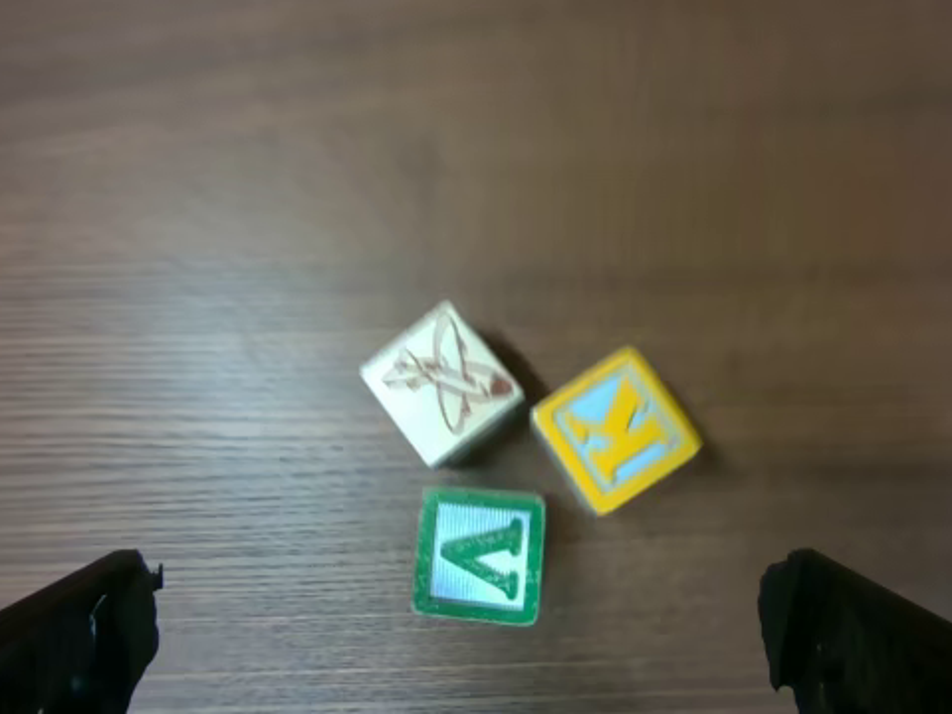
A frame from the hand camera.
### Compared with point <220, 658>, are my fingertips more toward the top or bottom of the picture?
top

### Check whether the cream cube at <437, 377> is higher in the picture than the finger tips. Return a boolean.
true

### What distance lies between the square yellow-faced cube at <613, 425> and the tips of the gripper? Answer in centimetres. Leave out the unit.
7.0

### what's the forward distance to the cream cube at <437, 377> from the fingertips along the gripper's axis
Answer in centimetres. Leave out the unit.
7.0

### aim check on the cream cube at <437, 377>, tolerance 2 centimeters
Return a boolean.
true

